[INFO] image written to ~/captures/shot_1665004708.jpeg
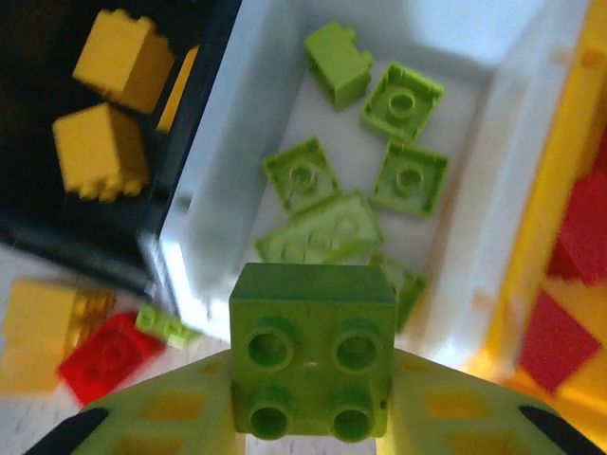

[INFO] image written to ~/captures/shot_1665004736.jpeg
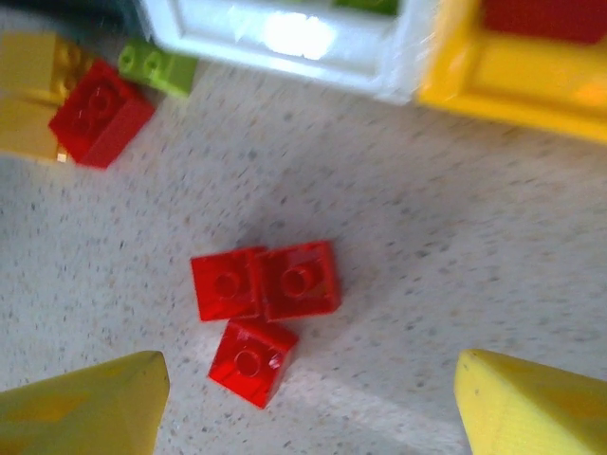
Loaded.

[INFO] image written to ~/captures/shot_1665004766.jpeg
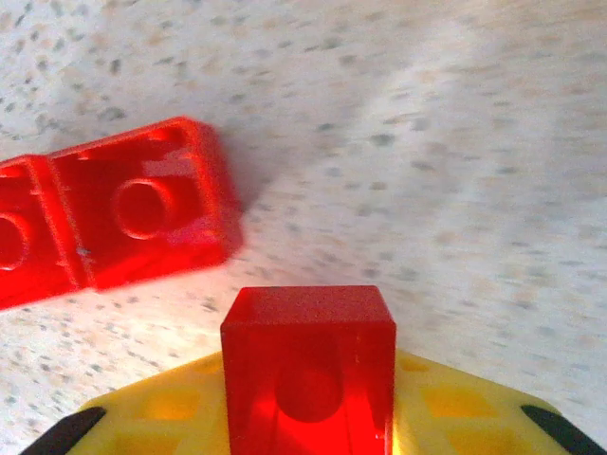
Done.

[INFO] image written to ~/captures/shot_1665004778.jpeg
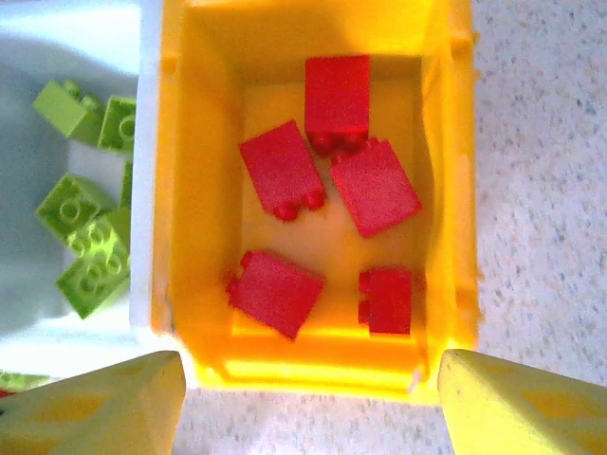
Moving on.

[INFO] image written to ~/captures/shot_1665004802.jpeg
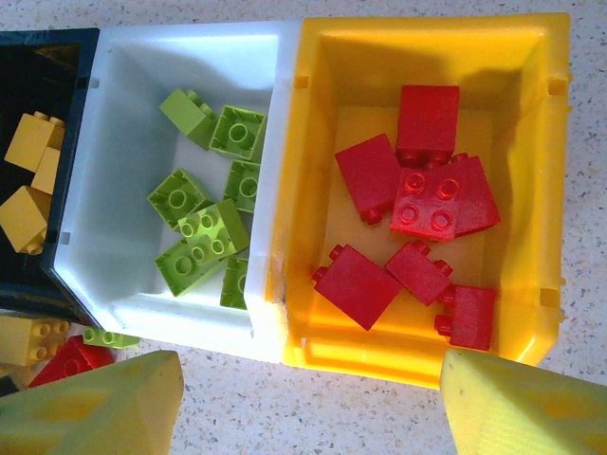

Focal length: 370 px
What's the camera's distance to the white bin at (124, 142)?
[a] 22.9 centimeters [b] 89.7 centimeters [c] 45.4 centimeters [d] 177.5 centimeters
[a] 22.9 centimeters
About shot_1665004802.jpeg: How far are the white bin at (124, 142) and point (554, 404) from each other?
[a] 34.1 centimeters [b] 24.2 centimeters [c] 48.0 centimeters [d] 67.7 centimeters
[b] 24.2 centimeters
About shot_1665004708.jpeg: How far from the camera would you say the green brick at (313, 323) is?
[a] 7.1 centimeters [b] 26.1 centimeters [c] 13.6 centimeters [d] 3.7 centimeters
[a] 7.1 centimeters
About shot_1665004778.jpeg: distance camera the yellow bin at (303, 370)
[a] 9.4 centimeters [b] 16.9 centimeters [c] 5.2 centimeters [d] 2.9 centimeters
[b] 16.9 centimeters
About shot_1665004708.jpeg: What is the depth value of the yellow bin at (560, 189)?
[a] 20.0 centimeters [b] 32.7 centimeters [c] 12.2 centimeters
[c] 12.2 centimeters
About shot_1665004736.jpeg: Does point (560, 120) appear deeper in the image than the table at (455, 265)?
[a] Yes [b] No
[b] No
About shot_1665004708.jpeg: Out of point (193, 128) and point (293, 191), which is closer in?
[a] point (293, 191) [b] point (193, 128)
[b] point (193, 128)
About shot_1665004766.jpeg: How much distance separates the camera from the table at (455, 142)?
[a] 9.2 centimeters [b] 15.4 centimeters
[a] 9.2 centimeters
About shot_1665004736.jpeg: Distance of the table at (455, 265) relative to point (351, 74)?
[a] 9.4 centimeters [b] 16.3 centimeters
[a] 9.4 centimeters
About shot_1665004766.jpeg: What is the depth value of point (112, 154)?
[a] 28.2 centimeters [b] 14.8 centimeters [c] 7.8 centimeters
[c] 7.8 centimeters
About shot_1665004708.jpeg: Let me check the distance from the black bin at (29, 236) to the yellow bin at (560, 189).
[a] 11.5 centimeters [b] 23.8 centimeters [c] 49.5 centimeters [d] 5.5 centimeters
[b] 23.8 centimeters
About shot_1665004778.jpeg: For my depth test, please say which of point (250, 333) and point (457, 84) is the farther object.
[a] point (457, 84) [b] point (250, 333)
[b] point (250, 333)
